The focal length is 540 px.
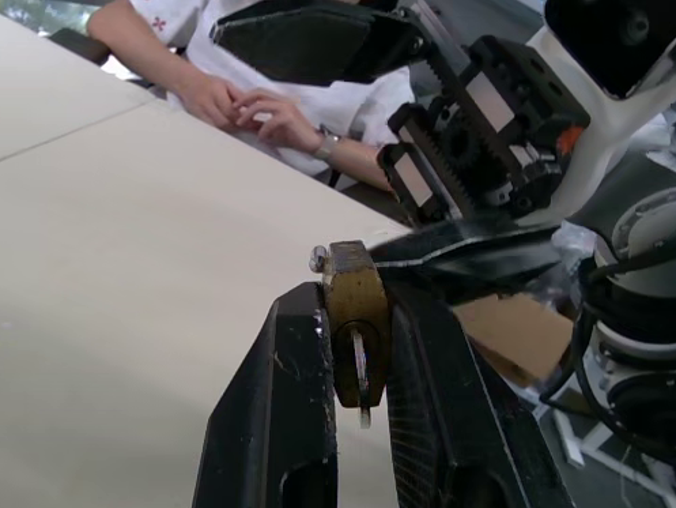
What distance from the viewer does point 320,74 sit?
167 mm

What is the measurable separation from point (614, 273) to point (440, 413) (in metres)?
0.23

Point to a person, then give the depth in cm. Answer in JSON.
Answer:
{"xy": [187, 25], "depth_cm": 91.6}

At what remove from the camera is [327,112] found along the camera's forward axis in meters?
0.89

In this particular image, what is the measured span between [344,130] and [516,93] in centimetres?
76.2

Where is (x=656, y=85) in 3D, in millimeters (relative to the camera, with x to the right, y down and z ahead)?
(87, -46, 152)

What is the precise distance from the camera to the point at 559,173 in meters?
0.16

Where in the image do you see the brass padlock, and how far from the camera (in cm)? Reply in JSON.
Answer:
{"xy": [355, 326], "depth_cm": 9.2}

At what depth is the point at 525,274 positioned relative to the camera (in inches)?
5.74

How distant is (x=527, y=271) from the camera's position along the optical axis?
14.5 cm

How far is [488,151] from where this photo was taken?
159mm

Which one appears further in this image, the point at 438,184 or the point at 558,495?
the point at 438,184

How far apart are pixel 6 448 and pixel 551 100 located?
224mm

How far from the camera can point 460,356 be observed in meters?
0.07

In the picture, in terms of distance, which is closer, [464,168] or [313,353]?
[313,353]

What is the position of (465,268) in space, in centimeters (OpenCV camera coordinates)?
(3.1, 0.4, 13.3)

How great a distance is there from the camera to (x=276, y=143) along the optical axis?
84.5cm

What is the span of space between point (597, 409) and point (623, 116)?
0.690 feet

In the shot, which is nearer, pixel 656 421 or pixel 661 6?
pixel 661 6
